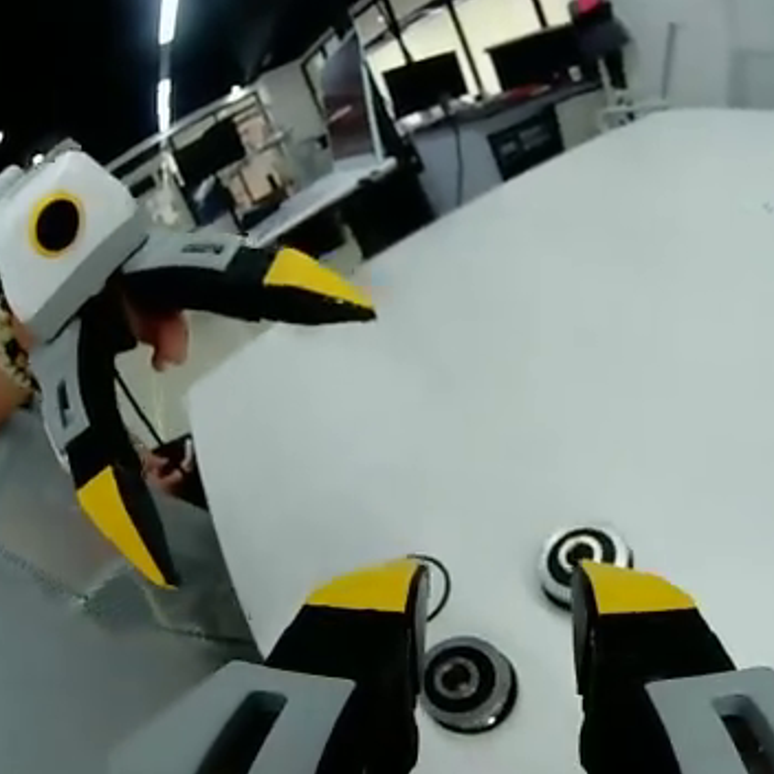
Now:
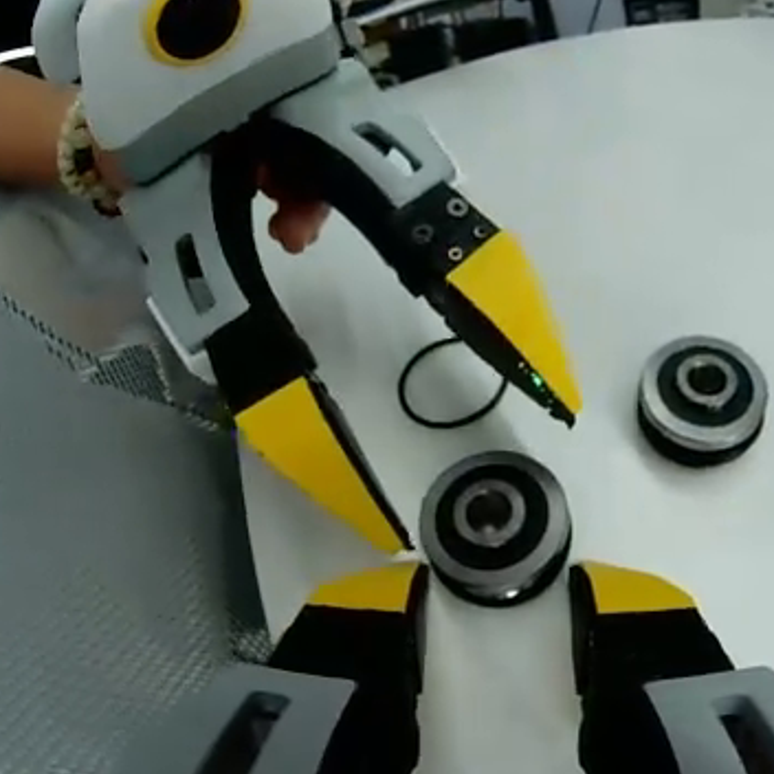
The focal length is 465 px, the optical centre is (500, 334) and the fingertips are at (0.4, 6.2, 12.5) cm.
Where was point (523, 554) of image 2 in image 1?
[484, 697]
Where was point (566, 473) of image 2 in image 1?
[503, 636]
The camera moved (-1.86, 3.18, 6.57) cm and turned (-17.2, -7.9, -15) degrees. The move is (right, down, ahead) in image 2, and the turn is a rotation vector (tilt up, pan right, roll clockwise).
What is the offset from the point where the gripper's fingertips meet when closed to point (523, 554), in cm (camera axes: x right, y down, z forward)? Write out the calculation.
Match in image 1: (484, 697)
Lens distortion: too large to triangulate
Depth by eye ~ 10.9 cm
Right of the camera ~ 0.6 cm
Down from the camera ~ 5.6 cm
From the fingertips = (right, down, depth) - fingertips = (0.6, 5.6, 10.9) - (0.4, 6.2, 12.5) = (0.2, -0.6, -1.6) cm
Between the fingers? yes
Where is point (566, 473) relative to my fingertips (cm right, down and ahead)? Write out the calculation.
Match in image 1: (503, 636)
Lens distortion: too large to triangulate
Depth by eye ~ 14.3 cm
Right of the camera = (x - centre x) * depth / focal length = (566 - 500) * 14.3 / 465 = 2.0 cm
Down from the camera = (y - centre y) * depth / focal length = (473 - 334) * 14.3 / 465 = 4.3 cm
From the fingertips = (right, down, depth) - fingertips = (2.0, 4.3, 14.3) - (0.4, 6.2, 12.5) = (1.6, -1.9, 1.8) cm
Between the fingers? no
